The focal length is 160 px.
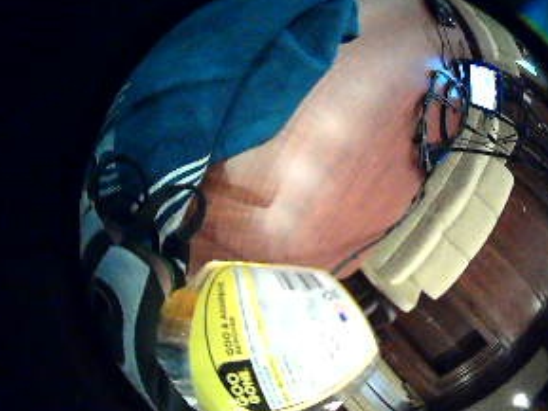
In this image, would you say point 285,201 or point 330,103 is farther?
point 285,201

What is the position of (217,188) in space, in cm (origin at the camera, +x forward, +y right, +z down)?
(14.9, -5.7, -1.7)

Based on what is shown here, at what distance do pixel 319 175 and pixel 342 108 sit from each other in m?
0.081

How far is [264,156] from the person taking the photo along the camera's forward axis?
0.472 feet

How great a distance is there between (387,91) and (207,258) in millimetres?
319

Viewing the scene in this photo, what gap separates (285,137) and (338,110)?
0.065 metres

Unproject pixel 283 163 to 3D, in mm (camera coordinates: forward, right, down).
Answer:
(153, 8, -41)

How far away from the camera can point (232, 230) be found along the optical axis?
0.180 m

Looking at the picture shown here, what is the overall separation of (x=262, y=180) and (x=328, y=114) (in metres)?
0.096

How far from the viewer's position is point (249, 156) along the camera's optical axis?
140 mm

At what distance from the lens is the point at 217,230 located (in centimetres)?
17.5

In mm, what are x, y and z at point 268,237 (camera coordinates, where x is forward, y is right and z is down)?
(203, -8, 42)

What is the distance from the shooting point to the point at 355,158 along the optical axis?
6.84 inches

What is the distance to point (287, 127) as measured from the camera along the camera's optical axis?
13.4cm

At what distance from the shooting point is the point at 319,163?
16.4cm

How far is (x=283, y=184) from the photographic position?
0.166m

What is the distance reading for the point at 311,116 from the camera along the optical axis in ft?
0.436

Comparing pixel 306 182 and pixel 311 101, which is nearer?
pixel 311 101

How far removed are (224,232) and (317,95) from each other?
173 millimetres

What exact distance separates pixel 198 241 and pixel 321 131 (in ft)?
0.607
